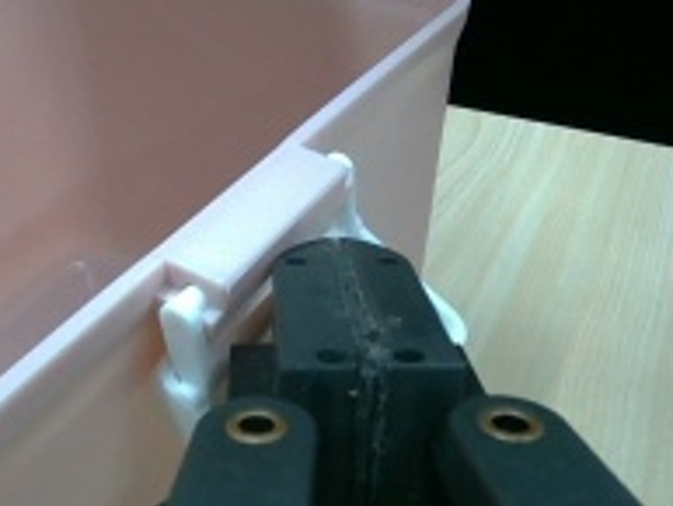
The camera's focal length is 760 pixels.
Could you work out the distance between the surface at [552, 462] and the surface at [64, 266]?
25.1cm.
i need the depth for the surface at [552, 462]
6.6cm.
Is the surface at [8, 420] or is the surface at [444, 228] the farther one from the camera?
The surface at [444, 228].
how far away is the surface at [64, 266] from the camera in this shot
28.4cm.
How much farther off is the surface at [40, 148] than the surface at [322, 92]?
5.3cm.
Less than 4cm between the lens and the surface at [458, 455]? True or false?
False.
